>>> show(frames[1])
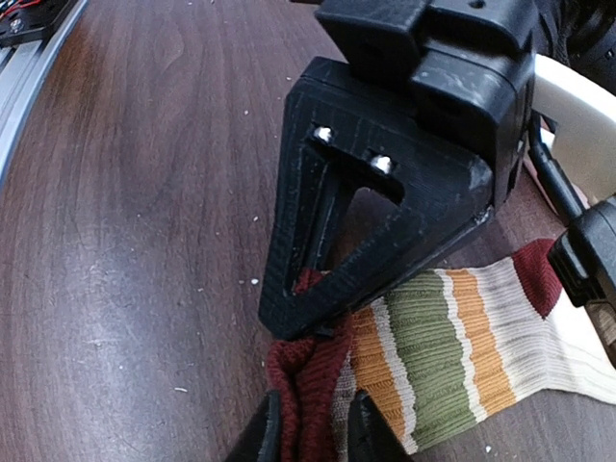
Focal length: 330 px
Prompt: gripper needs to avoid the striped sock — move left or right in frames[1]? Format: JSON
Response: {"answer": "left"}

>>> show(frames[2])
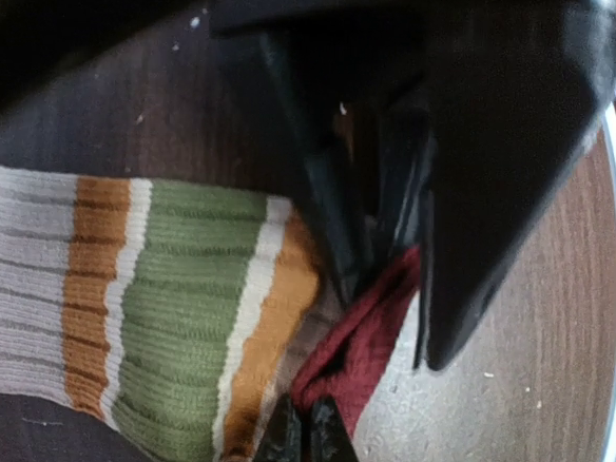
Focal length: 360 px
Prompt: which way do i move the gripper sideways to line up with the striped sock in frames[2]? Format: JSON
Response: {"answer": "left"}

